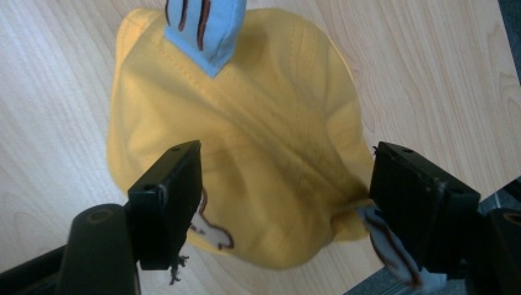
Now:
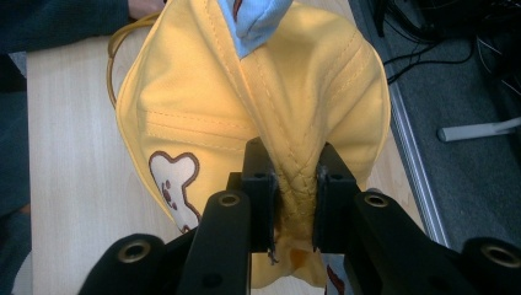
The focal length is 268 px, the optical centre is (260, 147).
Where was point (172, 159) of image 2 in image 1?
moved
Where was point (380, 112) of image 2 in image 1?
moved
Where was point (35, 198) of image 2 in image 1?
out of view
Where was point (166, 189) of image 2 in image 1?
moved
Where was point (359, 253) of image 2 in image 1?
on the gripper
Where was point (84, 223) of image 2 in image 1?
out of view
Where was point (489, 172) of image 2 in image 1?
out of view
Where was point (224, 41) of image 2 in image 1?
moved
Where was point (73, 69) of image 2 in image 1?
out of view
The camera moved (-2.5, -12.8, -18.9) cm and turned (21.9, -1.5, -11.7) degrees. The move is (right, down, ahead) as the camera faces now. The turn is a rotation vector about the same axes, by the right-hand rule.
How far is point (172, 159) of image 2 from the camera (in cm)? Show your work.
Same point in image 1: it moved, so can't triangulate
Depth by eye ≈ 11.3 cm
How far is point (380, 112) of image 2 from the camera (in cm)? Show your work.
Same point in image 1: it moved, so can't triangulate
Depth by eye ≈ 13.6 cm
